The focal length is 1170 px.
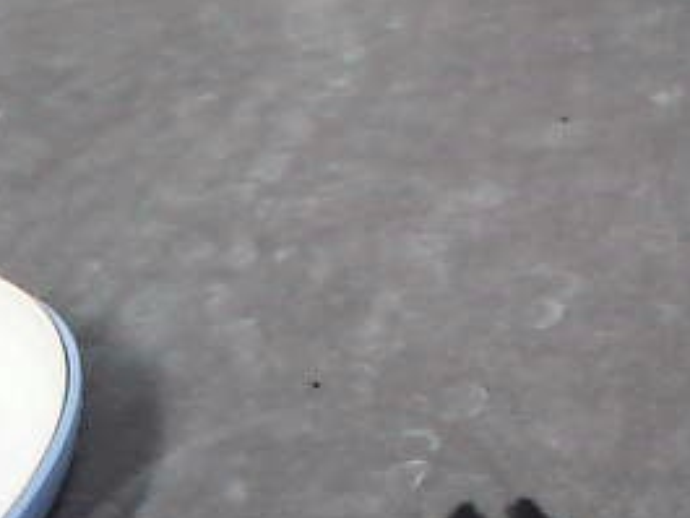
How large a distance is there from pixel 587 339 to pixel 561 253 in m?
0.048

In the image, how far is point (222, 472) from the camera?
331mm

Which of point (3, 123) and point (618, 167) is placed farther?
point (3, 123)

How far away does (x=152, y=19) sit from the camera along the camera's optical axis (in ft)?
2.207

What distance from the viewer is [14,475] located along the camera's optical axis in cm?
33.8

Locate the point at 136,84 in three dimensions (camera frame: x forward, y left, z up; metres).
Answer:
(0.598, 0.102, 0.086)

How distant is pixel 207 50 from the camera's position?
2.014ft

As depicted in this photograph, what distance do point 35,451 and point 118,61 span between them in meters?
0.336

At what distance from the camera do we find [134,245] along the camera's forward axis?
458 mm

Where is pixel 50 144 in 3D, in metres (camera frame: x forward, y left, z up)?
(0.560, 0.133, 0.053)

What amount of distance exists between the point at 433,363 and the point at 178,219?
0.157 metres

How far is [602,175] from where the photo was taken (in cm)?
41.4

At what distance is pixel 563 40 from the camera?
1.711ft

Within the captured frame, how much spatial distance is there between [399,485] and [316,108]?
0.252 m

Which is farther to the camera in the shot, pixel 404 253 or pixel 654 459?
pixel 404 253

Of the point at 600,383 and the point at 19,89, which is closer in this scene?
the point at 600,383

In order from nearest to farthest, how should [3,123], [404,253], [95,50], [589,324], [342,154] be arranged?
[589,324]
[404,253]
[342,154]
[3,123]
[95,50]

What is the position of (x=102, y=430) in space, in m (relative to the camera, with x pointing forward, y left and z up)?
(0.364, 0.072, -0.052)

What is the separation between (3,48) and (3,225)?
223mm

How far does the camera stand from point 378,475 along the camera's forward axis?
0.312 meters

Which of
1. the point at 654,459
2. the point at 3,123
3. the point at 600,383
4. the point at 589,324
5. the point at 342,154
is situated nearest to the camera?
the point at 654,459

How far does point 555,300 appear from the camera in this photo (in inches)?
14.09

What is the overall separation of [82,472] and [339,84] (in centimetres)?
24.7
